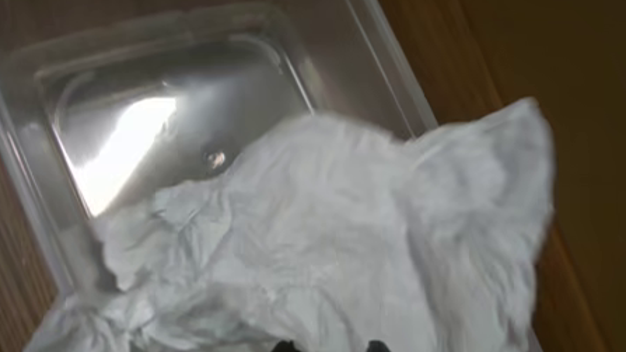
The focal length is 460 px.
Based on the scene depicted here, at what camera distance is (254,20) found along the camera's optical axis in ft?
1.134

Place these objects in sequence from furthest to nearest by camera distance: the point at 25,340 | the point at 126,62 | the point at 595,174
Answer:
the point at 595,174
the point at 126,62
the point at 25,340

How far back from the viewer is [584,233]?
0.370 metres

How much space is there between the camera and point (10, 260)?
25.9 cm

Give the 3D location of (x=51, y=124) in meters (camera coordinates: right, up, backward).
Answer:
(-0.158, 0.031, -0.284)

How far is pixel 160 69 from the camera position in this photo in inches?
12.50

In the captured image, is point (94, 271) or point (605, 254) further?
point (605, 254)

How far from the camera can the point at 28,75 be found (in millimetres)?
285

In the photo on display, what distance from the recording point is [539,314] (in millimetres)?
366

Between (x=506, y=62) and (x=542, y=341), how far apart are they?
0.241m

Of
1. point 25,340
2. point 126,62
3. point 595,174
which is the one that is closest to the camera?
point 25,340

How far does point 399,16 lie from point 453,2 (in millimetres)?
62

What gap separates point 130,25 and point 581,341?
0.433 meters

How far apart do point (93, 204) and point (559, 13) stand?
0.356 m

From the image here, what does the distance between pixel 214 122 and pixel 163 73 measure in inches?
1.86

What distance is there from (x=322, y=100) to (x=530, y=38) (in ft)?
0.605

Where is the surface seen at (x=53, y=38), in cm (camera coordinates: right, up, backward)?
(-16.2, 8.5, -29.7)

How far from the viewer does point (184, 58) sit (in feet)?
1.067

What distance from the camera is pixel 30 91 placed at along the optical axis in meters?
0.282

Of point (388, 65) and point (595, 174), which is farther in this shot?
point (595, 174)

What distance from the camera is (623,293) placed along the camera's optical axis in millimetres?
351

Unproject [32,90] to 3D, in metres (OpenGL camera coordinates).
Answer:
(-0.167, 0.051, -0.283)

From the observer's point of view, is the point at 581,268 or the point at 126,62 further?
the point at 581,268
